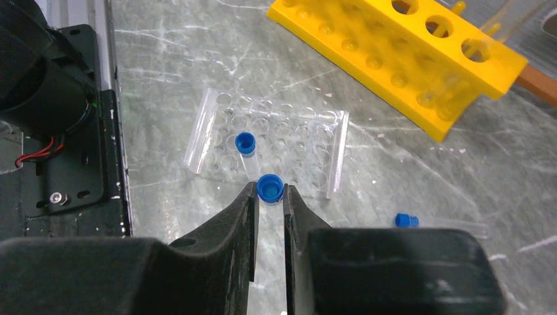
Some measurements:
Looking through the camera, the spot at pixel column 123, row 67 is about 304 millimeters away.
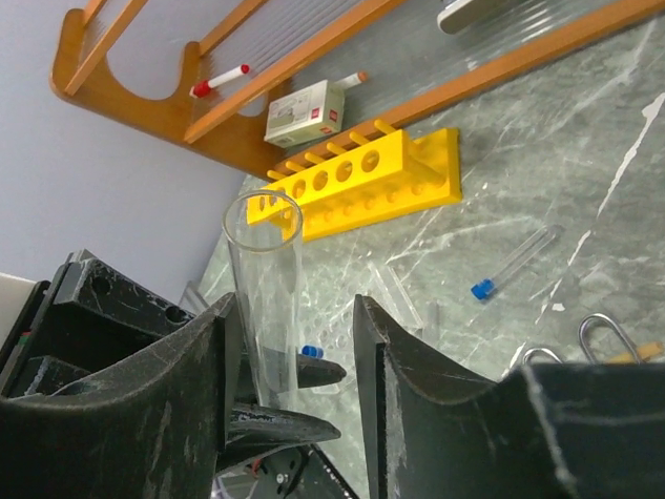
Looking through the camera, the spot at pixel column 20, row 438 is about 41 millimeters away.
